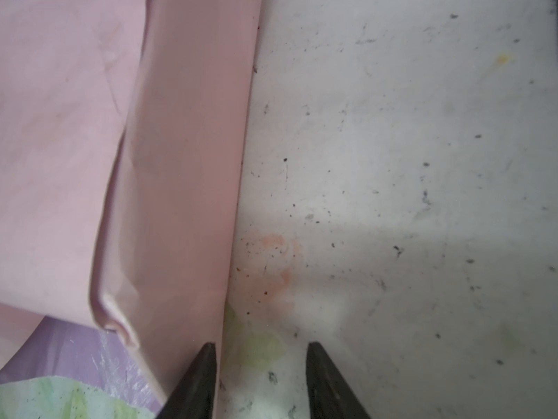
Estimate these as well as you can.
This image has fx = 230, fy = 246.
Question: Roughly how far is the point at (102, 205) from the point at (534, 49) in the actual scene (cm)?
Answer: 18.5

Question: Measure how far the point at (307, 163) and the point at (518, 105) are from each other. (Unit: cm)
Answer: 9.3

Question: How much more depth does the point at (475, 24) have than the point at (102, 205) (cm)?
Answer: 6.3

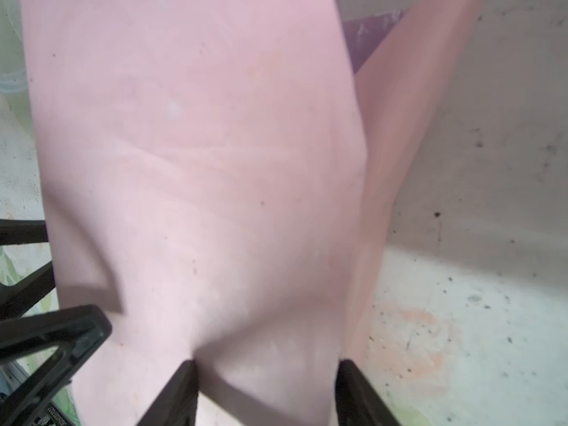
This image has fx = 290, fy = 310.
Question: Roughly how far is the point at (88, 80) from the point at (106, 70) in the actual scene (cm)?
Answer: 0.9

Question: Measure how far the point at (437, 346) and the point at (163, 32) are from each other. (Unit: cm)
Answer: 15.1

